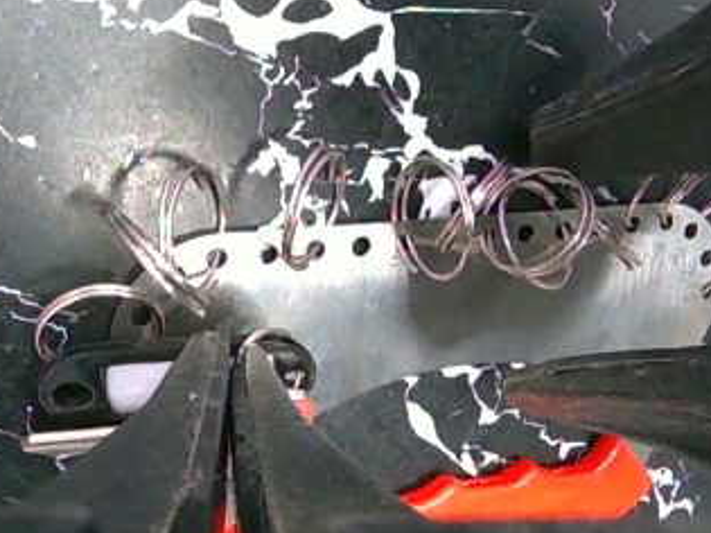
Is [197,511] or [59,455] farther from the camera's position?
[59,455]

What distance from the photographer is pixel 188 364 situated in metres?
0.122

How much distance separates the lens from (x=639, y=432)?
161mm

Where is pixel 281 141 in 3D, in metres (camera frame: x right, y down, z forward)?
(-0.014, -0.023, 0.165)

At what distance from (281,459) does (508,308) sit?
0.385 ft

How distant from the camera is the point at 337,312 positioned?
0.179 m

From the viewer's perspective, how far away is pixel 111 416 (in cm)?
15.9

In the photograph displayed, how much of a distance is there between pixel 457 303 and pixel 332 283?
0.030 m

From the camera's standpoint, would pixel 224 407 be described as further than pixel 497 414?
No

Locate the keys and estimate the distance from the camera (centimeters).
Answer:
(100, 378), 15.4 centimeters

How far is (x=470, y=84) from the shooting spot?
18.3 cm

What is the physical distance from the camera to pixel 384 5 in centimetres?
16.9

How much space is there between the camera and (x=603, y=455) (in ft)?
0.730

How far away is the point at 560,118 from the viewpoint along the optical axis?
17.7 cm

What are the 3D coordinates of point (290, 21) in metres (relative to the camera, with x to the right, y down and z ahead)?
(-0.012, -0.045, 0.161)

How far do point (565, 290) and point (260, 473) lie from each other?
13.3 centimetres

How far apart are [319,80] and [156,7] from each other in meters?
0.034

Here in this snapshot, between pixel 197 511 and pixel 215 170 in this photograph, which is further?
pixel 215 170
